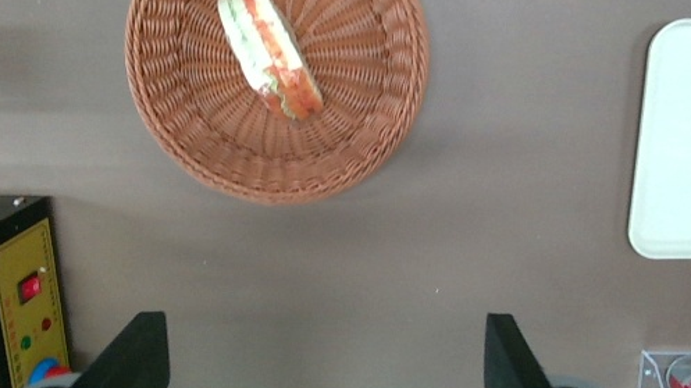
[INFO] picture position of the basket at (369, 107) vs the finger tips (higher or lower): Higher.
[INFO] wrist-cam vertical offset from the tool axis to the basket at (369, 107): Up by 2.7 centimeters.
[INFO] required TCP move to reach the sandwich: Left by 7.4 centimeters, up by 8.8 centimeters, forward by 32.2 centimeters.
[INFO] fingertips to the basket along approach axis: 42.0 centimeters.
